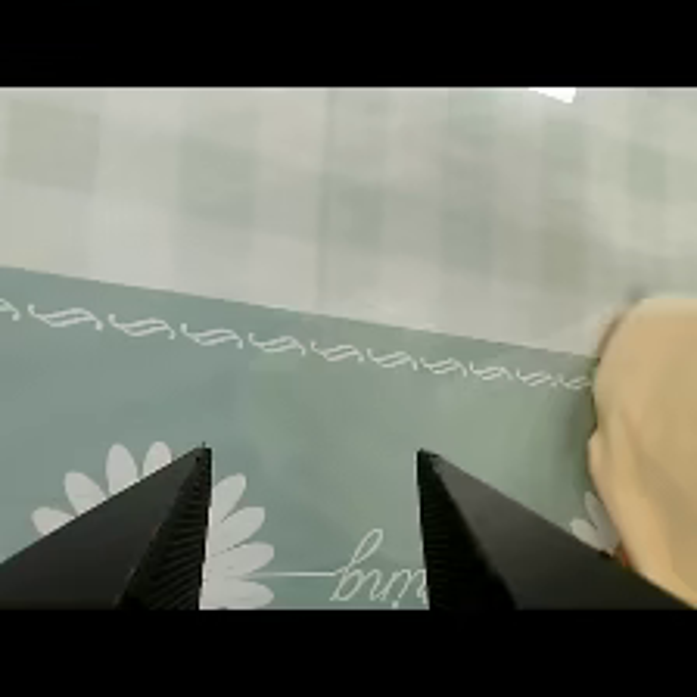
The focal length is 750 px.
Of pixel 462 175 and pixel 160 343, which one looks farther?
pixel 462 175

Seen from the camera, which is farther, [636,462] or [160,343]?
[636,462]

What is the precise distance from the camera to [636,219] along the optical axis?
1.663 ft

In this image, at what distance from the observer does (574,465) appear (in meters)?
0.461

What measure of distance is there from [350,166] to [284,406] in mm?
136

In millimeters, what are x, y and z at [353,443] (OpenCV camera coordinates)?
(15, 43, 392)

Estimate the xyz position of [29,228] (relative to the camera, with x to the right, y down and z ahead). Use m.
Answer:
(-0.129, -0.058, 0.326)

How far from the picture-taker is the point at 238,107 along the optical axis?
37.7cm

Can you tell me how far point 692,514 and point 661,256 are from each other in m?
0.175

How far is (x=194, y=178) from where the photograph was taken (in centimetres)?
36.4

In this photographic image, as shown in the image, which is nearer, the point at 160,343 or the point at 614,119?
the point at 160,343

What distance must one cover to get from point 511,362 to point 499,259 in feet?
0.203

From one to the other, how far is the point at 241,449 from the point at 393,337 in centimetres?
10.7

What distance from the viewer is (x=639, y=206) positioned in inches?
20.05

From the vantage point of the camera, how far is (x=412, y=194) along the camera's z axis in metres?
0.423

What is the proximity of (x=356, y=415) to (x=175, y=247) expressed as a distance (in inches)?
4.97

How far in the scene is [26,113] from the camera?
1.082 feet

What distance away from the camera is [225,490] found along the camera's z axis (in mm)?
357

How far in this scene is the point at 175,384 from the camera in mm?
351

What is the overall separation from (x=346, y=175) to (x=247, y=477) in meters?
0.169

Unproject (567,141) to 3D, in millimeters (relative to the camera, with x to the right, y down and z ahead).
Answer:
(157, -142, 483)
